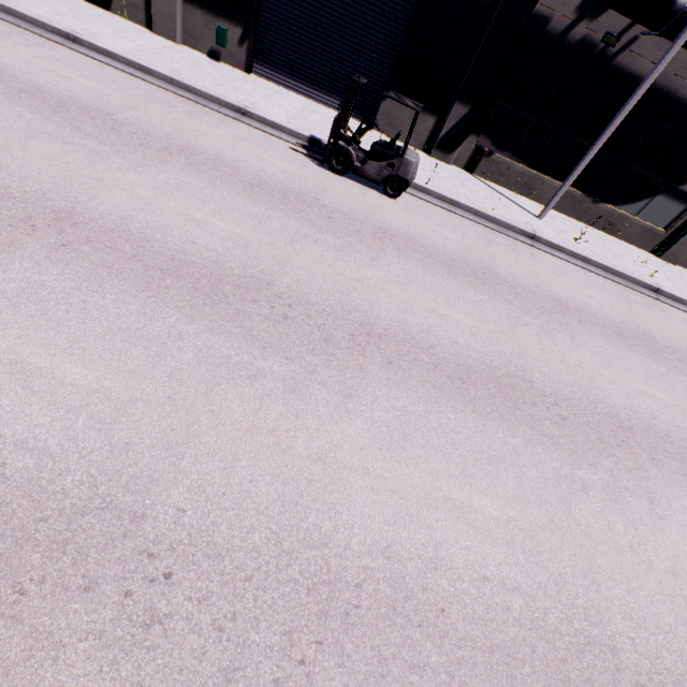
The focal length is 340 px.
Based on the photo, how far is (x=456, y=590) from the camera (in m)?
3.51

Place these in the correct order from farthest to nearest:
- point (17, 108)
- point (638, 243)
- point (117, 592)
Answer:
point (638, 243) → point (17, 108) → point (117, 592)

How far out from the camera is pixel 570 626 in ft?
12.0

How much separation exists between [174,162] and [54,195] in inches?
104

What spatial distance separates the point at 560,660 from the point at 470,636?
100 cm

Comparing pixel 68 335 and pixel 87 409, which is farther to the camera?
pixel 68 335

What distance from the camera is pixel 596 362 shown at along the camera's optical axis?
25.0 ft

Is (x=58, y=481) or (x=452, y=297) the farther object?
(x=452, y=297)

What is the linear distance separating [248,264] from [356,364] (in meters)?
2.58

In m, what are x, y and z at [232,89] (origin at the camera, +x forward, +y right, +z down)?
(11.10, -3.59, -8.20)

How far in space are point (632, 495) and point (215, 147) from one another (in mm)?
10922

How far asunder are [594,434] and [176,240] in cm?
781

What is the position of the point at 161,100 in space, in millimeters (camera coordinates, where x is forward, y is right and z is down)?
(9328, -4941, -6603)

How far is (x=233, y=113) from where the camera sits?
33.7ft

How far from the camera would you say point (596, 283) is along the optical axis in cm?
1099

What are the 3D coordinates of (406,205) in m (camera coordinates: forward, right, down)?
(10.10, 1.85, -4.06)

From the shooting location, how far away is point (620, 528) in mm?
4746

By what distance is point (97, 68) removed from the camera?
934 cm

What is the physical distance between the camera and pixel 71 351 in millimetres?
3854

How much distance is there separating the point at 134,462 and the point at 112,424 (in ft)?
1.60

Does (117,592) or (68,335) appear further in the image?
(68,335)

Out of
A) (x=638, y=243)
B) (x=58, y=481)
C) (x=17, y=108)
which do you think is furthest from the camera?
(x=638, y=243)

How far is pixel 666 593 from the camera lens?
4.30 m
